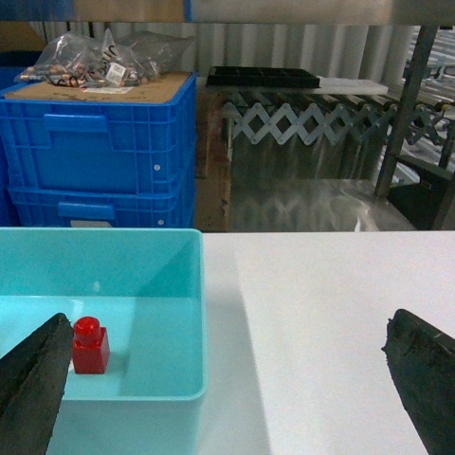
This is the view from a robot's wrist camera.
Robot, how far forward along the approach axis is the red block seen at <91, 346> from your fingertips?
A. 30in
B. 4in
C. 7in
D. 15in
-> C
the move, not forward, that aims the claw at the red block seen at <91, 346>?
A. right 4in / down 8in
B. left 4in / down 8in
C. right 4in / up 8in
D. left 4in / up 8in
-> B
